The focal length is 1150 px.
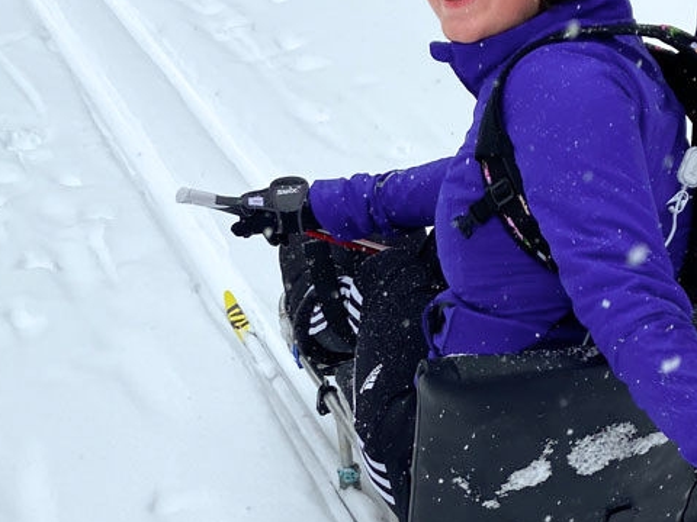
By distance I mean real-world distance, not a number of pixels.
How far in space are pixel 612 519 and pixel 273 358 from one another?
1.44 m

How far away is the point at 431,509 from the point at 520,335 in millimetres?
338

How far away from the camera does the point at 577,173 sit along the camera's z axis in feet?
5.09

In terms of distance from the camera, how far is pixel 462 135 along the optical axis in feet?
14.2

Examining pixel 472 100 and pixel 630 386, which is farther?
pixel 472 100

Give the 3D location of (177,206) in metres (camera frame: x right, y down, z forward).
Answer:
(-0.58, -0.19, 4.00)

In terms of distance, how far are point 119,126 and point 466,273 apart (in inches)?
110

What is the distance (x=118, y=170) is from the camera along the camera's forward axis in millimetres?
4191

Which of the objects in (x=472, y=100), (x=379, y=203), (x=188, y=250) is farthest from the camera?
(x=472, y=100)

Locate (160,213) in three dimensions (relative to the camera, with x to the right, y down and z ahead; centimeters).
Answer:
(-62, -16, 395)

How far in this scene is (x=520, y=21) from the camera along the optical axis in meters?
1.93

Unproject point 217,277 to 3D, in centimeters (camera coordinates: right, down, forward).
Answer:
(-40, 5, 365)

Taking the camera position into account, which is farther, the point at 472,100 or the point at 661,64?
the point at 472,100

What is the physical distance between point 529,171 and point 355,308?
113cm

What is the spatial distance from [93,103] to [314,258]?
2.16m

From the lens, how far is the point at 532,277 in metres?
1.85

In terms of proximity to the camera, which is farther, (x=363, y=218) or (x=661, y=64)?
(x=363, y=218)

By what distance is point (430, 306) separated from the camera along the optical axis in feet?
7.09

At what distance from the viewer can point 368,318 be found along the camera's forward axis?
2.41 metres

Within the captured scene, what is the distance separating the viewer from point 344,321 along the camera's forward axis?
2709mm

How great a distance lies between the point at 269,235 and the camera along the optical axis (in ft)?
9.02

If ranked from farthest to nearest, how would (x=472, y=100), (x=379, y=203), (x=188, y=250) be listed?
(x=472, y=100) > (x=188, y=250) > (x=379, y=203)

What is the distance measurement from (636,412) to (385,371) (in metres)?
0.59
